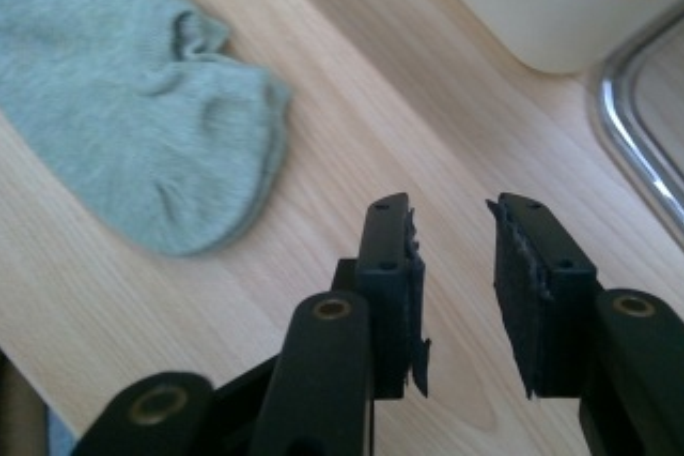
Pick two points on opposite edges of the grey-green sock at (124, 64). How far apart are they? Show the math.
Actual size ≈ 8.3 cm
Edge pixels: (37, 152), (186, 2)
Size in pixels = √((186 - 37)² + (152 - 2)²) = 211 px
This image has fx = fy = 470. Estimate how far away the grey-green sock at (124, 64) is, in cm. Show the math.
Depth = focal length · actual size / size in pixels = 470 · 8.3 / 211 = 18.5 cm
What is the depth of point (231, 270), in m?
0.18
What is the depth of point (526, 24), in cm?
15.3
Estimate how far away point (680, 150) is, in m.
0.18
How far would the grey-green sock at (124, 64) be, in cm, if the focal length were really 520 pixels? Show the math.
Depth = focal length · actual size / size in pixels = 520 · 8.3 / 211 = 20.5 cm
